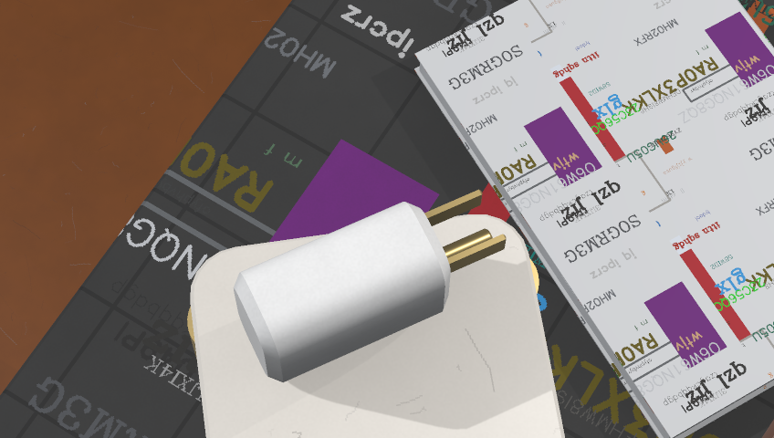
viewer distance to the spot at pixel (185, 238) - 78 centimetres
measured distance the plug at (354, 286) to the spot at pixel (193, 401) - 34 centimetres
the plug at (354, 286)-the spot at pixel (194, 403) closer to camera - The plug at (354, 286)
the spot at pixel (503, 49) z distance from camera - 80 centimetres
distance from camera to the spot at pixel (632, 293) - 75 centimetres
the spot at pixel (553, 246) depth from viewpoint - 76 centimetres
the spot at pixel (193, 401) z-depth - 75 centimetres
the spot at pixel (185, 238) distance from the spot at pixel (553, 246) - 16 centimetres
